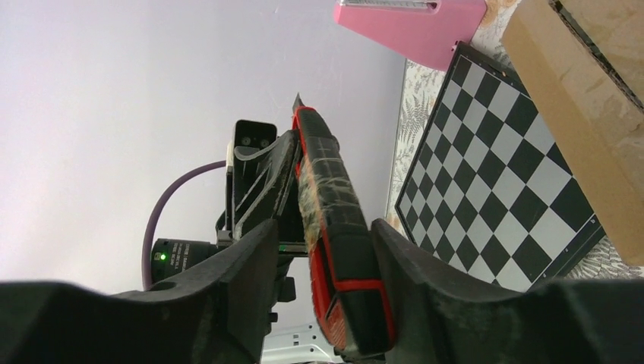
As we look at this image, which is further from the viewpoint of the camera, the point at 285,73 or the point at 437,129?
the point at 285,73

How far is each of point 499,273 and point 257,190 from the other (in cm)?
29.7

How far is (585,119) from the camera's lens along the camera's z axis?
0.176 metres

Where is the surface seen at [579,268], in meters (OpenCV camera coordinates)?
(0.234, 0.076, 0.298)

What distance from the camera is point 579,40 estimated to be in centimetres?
18.1

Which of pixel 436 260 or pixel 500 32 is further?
pixel 500 32

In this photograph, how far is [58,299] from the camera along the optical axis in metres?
0.033

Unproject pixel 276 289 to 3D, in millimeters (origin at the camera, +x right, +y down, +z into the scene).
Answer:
(-43, 93, 295)

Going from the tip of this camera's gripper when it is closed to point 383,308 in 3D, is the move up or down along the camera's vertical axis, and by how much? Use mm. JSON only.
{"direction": "down", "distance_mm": 19}

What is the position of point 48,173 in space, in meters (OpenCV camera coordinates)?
(-0.577, -0.026, 0.678)

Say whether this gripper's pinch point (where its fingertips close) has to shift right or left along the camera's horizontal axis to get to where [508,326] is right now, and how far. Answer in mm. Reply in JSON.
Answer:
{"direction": "right", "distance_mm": 25}

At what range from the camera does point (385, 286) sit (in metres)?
0.108

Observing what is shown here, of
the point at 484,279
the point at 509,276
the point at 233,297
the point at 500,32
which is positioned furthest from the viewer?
the point at 500,32

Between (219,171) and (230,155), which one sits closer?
(230,155)

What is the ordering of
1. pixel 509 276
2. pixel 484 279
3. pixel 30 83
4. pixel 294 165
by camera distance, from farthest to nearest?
pixel 30 83, pixel 484 279, pixel 509 276, pixel 294 165

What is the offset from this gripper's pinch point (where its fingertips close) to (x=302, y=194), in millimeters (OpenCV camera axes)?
(-10, -14, 10)

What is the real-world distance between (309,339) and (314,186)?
43.1 cm

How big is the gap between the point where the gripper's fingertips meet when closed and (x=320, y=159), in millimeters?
30

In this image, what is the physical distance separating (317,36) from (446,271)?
0.745 metres

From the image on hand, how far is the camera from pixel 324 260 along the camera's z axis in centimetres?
11.9

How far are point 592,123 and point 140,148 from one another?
29.87 inches

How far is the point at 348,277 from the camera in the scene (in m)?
0.105

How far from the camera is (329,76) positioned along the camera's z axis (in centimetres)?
75.8

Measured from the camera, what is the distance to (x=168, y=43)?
2.224 ft

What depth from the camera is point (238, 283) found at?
0.278 feet

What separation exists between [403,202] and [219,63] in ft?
1.597

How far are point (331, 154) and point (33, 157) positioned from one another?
0.792 m
